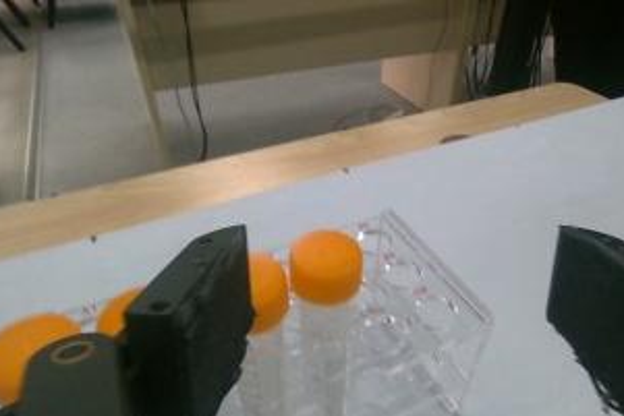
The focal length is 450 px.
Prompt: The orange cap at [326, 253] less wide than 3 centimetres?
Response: Yes.

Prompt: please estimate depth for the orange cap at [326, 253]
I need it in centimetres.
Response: 12.7

